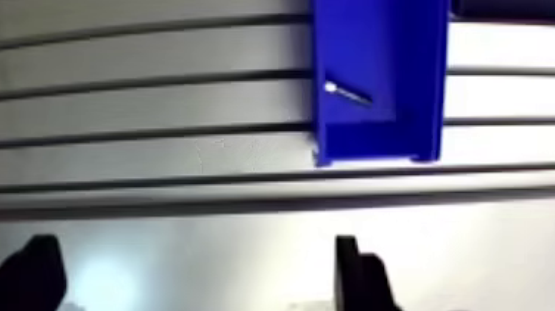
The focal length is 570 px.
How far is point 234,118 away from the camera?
0.514 metres

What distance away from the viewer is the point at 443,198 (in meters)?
0.541

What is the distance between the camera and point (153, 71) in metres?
0.496

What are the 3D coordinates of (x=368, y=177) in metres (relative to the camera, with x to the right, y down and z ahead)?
(0.087, 0.021, 0.538)

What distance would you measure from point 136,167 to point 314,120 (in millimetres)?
177

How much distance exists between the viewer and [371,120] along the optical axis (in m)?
0.514

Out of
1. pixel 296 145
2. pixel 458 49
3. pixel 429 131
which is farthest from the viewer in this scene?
pixel 296 145

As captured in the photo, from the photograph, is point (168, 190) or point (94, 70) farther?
point (168, 190)

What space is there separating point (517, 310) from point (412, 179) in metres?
0.216

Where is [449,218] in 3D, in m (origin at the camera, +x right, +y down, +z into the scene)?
(0.172, 0.062, 0.543)

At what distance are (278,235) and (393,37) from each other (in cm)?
21.7

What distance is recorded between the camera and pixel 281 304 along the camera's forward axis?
0.579 m

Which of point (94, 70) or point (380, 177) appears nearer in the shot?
point (94, 70)

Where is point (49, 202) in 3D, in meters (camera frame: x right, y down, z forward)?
(-0.236, 0.047, 0.549)

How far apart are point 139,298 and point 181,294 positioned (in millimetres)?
48

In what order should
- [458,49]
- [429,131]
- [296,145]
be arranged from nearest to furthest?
[429,131] < [458,49] < [296,145]

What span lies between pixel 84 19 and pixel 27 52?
6.7cm

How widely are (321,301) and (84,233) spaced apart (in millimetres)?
256

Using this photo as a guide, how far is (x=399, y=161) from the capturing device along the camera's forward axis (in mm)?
532

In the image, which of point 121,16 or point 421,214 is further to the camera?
point 421,214

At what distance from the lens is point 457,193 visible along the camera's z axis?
54.4cm

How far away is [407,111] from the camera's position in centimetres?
50.9

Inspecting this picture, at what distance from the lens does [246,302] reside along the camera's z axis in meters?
0.578
